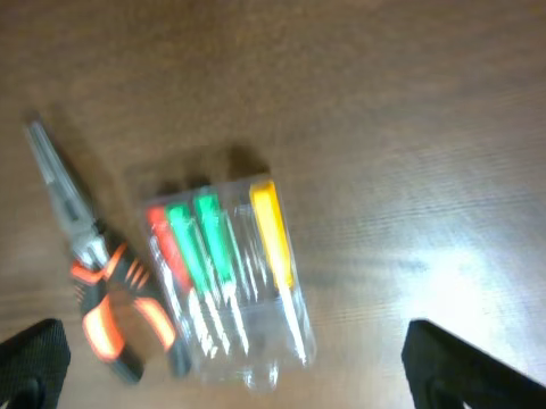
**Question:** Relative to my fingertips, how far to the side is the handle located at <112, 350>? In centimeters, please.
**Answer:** left 7.3

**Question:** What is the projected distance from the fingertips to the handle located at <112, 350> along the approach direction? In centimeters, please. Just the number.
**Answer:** 9.1

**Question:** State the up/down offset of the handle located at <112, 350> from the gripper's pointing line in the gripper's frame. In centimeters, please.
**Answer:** down 10.1

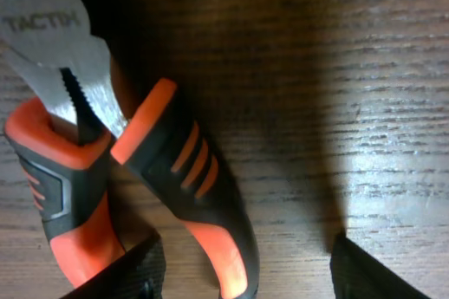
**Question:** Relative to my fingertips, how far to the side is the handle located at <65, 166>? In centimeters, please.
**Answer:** left 3.8

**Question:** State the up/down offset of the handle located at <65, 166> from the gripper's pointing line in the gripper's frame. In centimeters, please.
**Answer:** up 4.3

